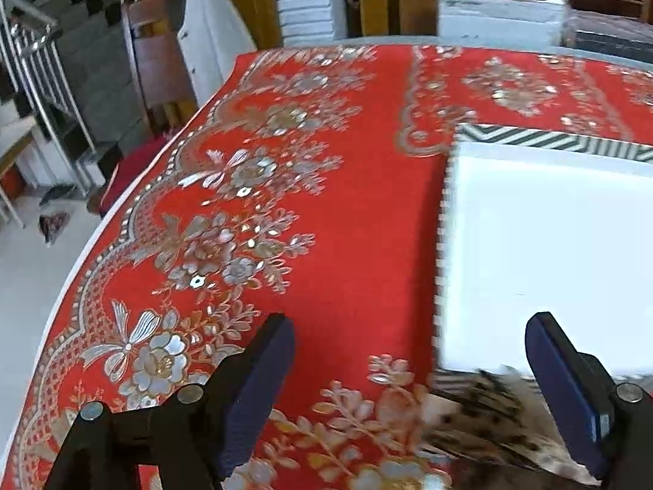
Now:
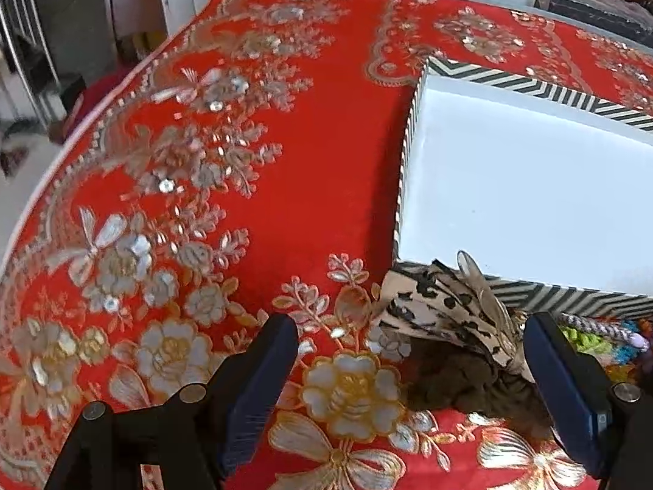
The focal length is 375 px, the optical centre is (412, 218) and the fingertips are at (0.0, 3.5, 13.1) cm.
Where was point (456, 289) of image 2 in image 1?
[502, 403]
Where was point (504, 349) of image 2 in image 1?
[554, 457]
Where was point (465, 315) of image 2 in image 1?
[513, 428]
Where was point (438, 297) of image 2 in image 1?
[484, 415]
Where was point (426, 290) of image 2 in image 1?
[472, 410]
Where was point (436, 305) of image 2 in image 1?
[483, 423]
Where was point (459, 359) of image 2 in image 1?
[508, 470]
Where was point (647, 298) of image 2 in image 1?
out of view
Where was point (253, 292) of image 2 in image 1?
[291, 398]
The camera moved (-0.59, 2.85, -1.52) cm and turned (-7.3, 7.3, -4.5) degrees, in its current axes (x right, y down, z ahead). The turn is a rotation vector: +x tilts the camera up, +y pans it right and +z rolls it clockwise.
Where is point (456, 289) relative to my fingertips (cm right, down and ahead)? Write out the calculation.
Match in image 1: (502, 403)
Lens distortion: too large to triangulate
Estimated depth ≈ 16.0 cm
Right of the camera = (x - centre x) × depth / focal length = (456 - 412) × 16.0 / 375 = 1.9 cm
Down from the camera = (y - centre y) × depth / focal length = (289 - 218) × 16.0 / 375 = 3.0 cm
Offset = (right, down, depth) - fingertips = (1.9, 3.0, 16.0) - (0.0, 3.5, 13.1) = (1.9, -0.5, 2.9) cm
Is that point where the fingertips would close? no
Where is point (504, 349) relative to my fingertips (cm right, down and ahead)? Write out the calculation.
Match in image 1: (554, 457)
Lens distortion: too large to triangulate
Estimated depth ≈ 16.3 cm
Right of the camera ≈ 4.3 cm
Down from the camera ≈ 6.1 cm
Offset = (right, down, depth) - fingertips = (4.3, 6.1, 16.3) - (0.0, 3.5, 13.1) = (4.3, 2.6, 3.2) cm
Is that point where the fingertips would close? no
